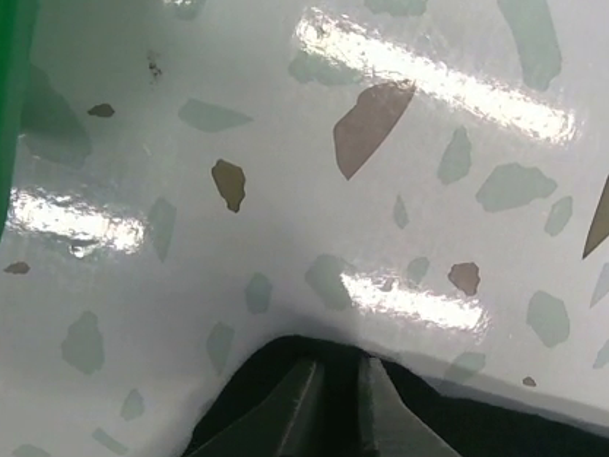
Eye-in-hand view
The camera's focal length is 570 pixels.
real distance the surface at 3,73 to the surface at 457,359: 13 cm.
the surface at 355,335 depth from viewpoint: 15 cm.
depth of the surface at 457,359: 16 cm.
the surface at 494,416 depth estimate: 17 cm.
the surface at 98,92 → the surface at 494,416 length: 14 cm.
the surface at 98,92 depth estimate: 13 cm.
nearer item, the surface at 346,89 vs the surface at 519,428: The surface at 346,89.
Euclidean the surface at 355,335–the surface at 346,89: 6 cm.
